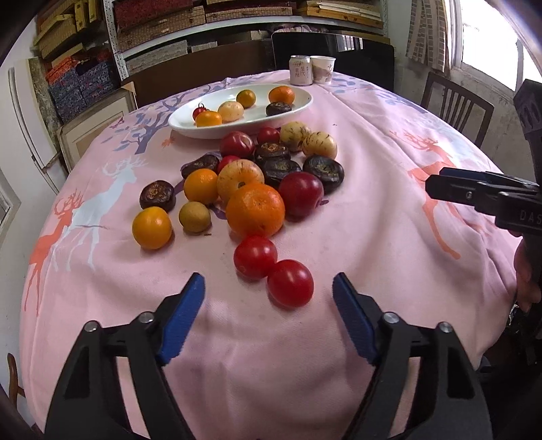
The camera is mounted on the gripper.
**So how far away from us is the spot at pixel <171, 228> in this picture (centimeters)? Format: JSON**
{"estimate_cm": 17.3}

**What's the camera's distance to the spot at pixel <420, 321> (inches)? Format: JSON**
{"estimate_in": 4.0}

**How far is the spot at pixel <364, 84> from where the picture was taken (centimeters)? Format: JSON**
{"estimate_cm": 46.1}

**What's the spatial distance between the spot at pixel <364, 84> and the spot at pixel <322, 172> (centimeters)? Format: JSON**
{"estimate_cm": 49.9}

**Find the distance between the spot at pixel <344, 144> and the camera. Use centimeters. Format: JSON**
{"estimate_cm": 25.9}

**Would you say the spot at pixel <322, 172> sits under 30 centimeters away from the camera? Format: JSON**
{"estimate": true}

